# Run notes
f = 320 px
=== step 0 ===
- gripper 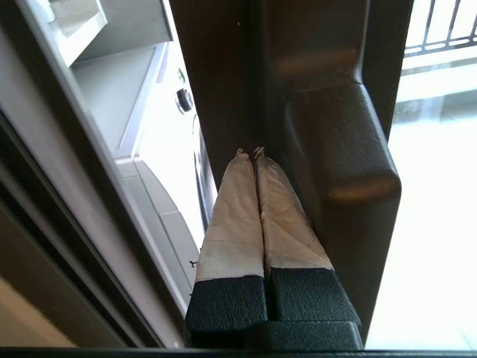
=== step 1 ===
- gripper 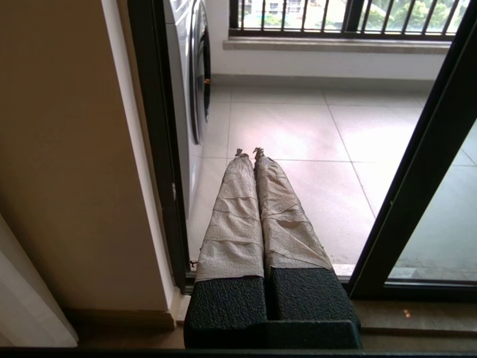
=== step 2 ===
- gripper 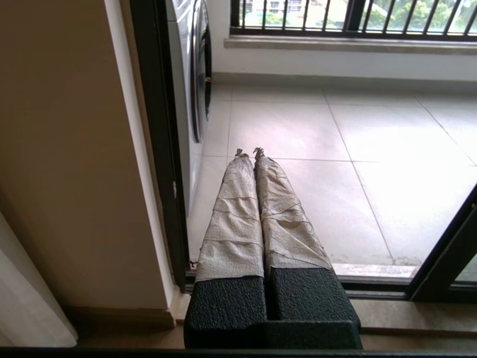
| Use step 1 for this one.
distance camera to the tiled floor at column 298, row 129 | 67.6 in |
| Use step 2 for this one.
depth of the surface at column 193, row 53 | 35.2 in |
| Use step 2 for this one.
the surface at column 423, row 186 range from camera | 55.6 in |
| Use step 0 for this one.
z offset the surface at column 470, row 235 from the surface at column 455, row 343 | 11.6 in |
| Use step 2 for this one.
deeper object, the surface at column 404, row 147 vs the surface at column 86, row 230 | The surface at column 404, row 147 |
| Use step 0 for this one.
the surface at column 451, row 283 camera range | 44.7 in |
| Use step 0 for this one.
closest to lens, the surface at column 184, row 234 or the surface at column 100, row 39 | The surface at column 184, row 234 |
